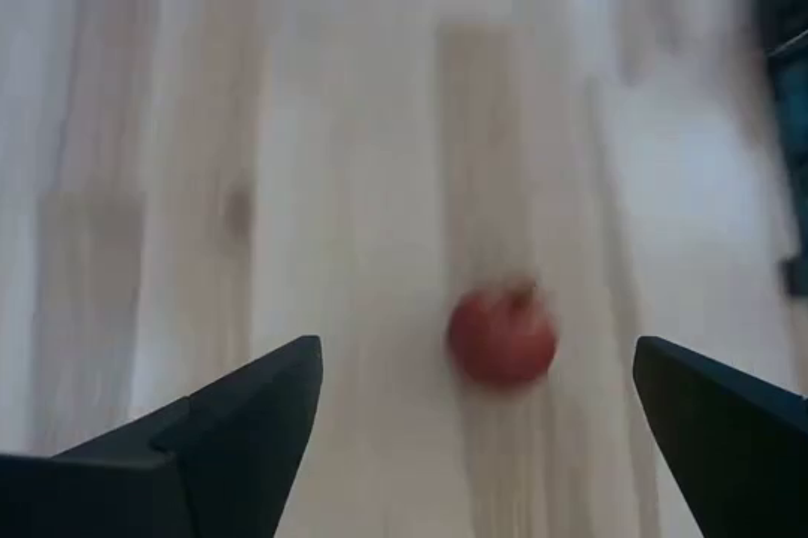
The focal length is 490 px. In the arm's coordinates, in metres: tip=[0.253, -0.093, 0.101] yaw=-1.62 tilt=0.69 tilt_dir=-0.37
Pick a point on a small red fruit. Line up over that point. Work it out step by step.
Small red fruit: pixel (500, 338)
Where the gripper would land: (403, 390)
Offset right in the image: about 0.031 m
Offset up in the image: about 0.018 m
Image right, in the arm's axes = (cos(yaw), sin(yaw)) = (cos(-1.62), sin(-1.62)) = (-0.049, -0.999)
Image up, in the arm's axes = (-sin(yaw), cos(yaw)) = (0.999, -0.049)
Move = offset right * image right + offset up * image up = 0.031 * (-0.049, -0.999) + 0.018 * (0.999, -0.049) = (0.016, -0.032) m
New position = tip + move = (0.253, -0.093) + (0.016, -0.032) = (0.269, -0.125) m
Length of the move = sqrt(0.016^2 + (-0.032)^2) = 0.036 m
Lined up to begin with (within 0.02 m)? 0.036 >= 0.02, so no
